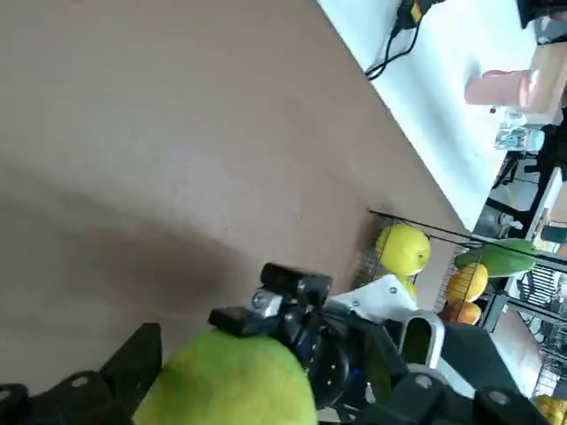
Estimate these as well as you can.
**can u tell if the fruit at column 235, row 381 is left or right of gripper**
Left

